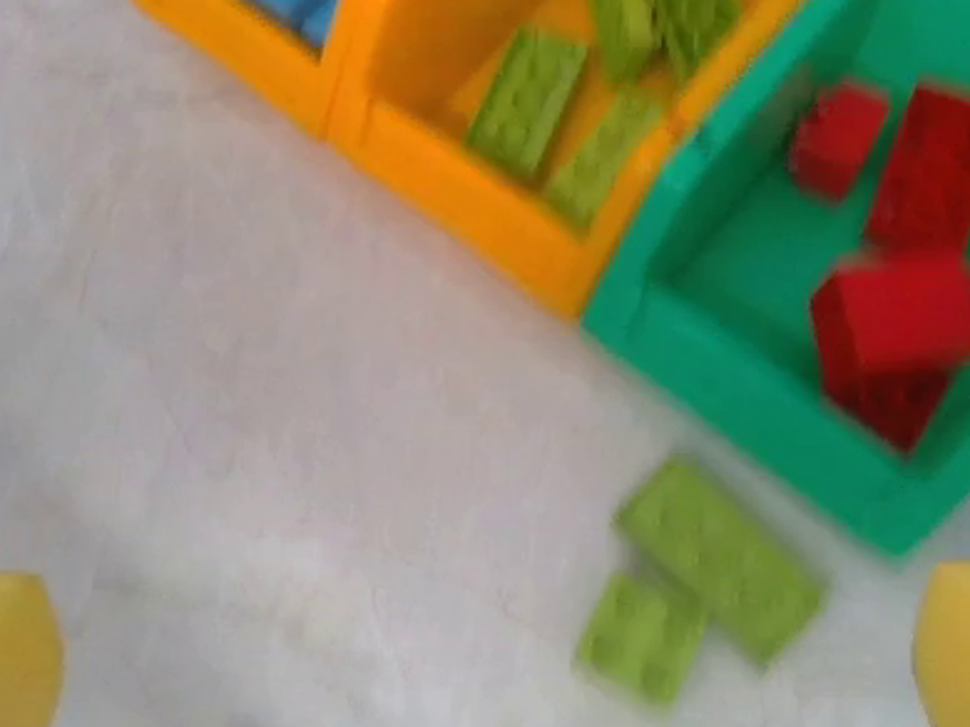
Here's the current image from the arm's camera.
**moving the gripper 30 cm forward: do the fingertips end up short of the green bin @ <727, 397>? True or false?**
false

**Would the flat lime green brick @ <717, 558> remain out of reach after the fingertips travel 50 cm straight toward it? True or false?**
false

**In the image, does the green bin @ <727, 397> appear up or down from the flat lime green brick @ <717, 558>?**
up

**Is the gripper situated to the left of the green bin @ <727, 397>? True or false?**
true

